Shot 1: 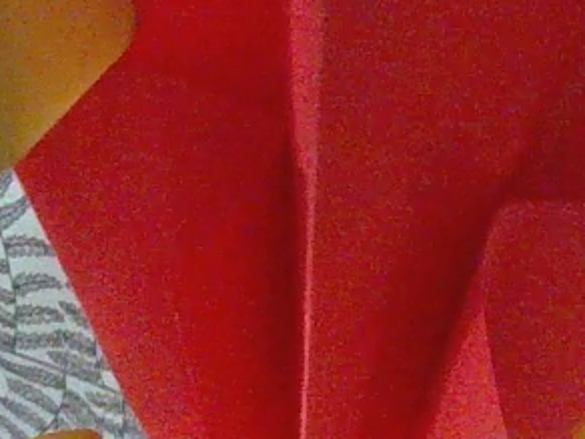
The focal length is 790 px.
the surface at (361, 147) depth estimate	4.2 inches.
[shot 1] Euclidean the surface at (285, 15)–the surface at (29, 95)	1.7 inches.
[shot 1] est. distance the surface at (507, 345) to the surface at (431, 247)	0.7 inches.
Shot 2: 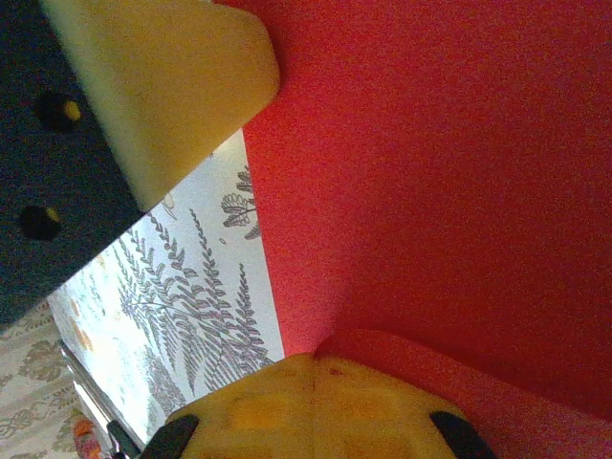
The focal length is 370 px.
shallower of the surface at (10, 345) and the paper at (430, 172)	The paper at (430, 172).
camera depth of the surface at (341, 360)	3.3 inches.
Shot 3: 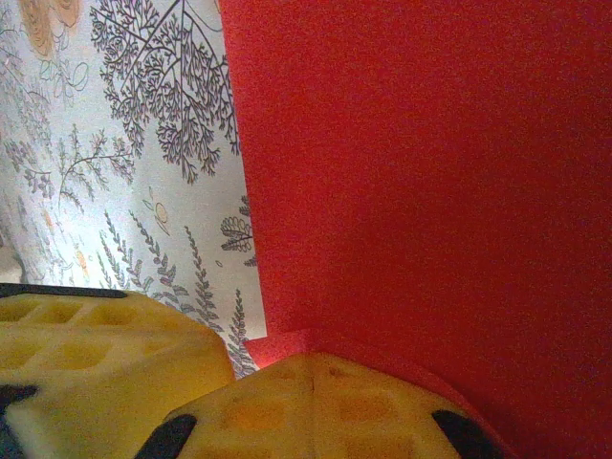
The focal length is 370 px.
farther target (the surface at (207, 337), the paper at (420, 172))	The surface at (207, 337).
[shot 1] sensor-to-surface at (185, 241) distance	4.6 inches.
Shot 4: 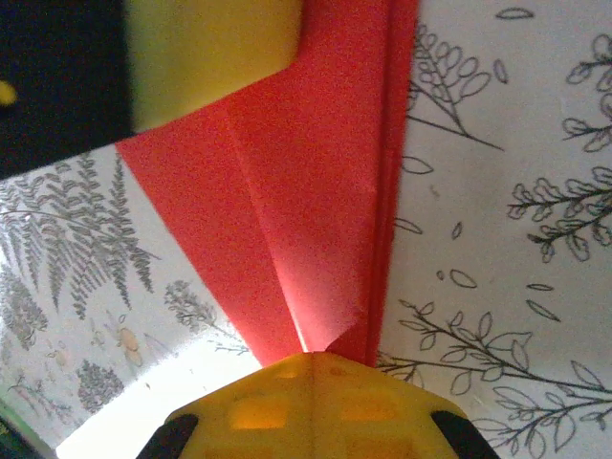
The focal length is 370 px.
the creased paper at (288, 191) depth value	3.3 inches.
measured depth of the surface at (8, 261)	7.8 inches.
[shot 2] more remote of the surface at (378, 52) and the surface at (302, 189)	The surface at (302, 189).
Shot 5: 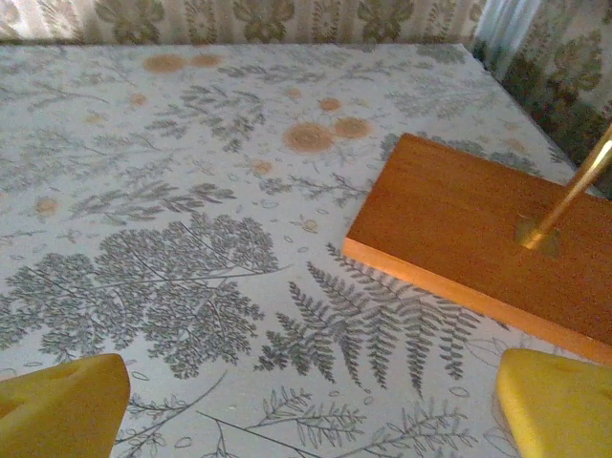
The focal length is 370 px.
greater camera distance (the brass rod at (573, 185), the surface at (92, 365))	The brass rod at (573, 185).
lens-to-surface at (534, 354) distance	3.3 inches.
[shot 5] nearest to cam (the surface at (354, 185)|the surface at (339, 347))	The surface at (339, 347).
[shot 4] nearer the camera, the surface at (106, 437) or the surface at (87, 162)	The surface at (87, 162).
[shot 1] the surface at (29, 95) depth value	3.2 inches.
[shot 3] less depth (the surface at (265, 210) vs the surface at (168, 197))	The surface at (265, 210).
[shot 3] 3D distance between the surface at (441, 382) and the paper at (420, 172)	1.5 inches.
